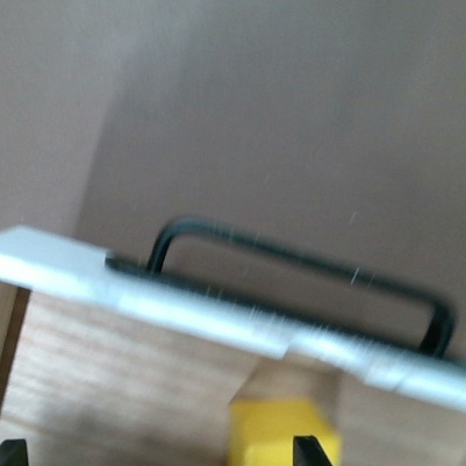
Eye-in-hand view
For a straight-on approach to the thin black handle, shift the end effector 13.9 centimeters right and 2.6 centimeters up.
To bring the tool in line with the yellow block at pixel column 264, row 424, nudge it right.
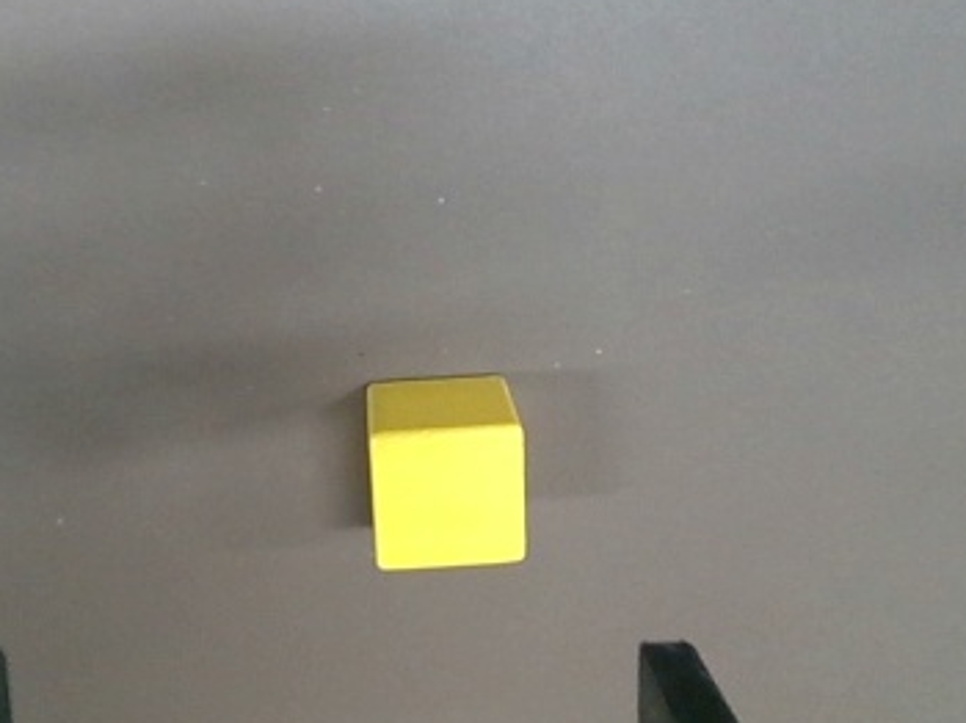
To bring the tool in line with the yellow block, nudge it right.
